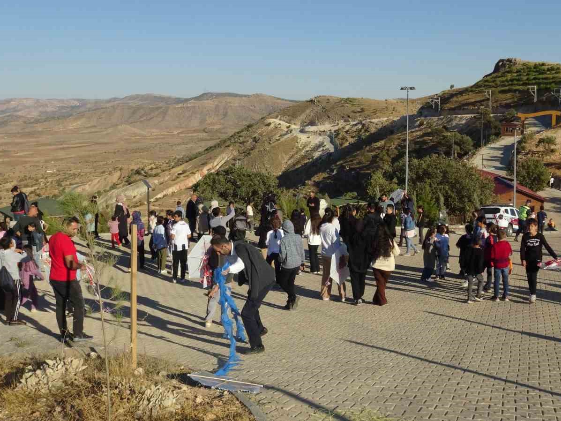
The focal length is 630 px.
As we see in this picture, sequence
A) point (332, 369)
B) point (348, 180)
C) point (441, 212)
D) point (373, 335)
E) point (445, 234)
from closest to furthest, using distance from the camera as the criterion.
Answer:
point (332, 369)
point (373, 335)
point (445, 234)
point (441, 212)
point (348, 180)

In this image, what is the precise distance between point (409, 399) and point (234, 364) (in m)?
2.20

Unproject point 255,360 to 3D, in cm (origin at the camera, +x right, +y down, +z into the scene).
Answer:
(-32, 189, 795)

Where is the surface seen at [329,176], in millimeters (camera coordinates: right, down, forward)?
(5937, -4097, 76368)

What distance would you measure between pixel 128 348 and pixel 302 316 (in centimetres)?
326

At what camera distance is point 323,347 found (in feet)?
28.3

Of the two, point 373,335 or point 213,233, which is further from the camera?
point 213,233

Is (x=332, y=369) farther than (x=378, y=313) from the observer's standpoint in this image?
No

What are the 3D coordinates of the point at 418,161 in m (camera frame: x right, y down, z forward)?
(9.99, -3.55, 45.90)

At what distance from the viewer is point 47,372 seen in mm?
6839

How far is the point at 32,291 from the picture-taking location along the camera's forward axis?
10466mm

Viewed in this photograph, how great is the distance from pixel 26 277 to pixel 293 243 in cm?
431

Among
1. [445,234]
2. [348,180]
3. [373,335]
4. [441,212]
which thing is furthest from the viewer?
[348,180]

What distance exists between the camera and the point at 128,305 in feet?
36.0

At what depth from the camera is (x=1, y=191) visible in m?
65.7

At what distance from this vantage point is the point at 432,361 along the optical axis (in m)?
7.95

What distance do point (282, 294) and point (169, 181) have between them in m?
67.4

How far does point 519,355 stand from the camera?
8.19 metres

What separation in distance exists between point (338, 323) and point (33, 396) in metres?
4.94

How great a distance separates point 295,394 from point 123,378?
6.05 feet

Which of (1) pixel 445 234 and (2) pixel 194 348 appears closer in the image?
(2) pixel 194 348

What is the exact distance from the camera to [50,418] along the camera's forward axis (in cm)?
627

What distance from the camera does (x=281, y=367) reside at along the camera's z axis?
25.2 feet
